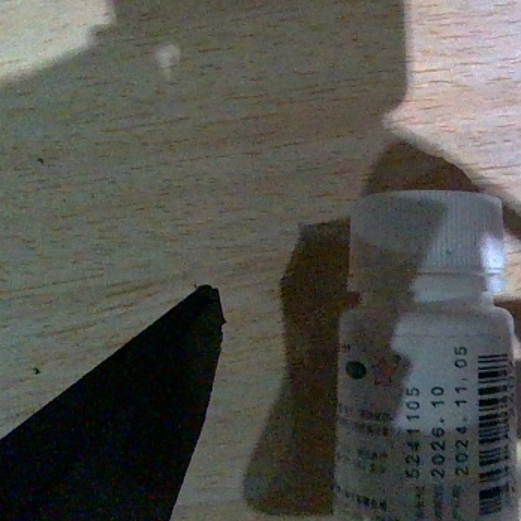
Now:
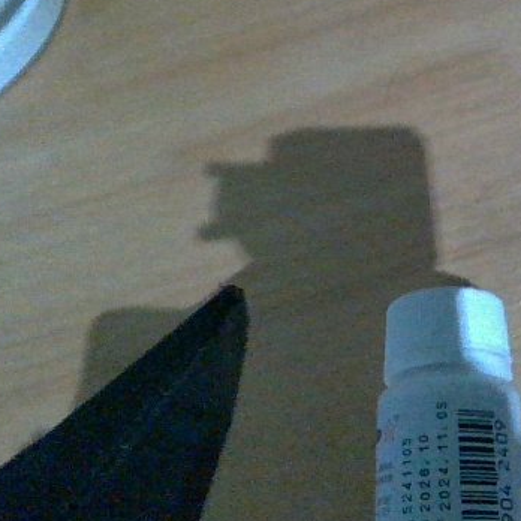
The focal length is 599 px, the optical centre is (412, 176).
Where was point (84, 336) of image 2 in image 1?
out of view
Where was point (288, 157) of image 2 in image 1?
out of view
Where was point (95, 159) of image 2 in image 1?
out of view
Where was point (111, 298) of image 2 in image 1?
out of view
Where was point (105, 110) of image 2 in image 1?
out of view
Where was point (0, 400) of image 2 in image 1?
out of view
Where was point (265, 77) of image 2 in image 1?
out of view
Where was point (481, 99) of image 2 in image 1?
out of view
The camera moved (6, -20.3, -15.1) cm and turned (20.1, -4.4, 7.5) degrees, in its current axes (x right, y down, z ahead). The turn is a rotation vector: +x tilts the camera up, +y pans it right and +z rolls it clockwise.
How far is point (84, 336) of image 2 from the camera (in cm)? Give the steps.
In image 1: out of view, so can't triangulate
Estimated depth ≈ 16.0 cm
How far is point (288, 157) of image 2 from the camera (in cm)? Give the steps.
In image 1: out of view, so can't triangulate
Estimated depth ≈ 18.4 cm
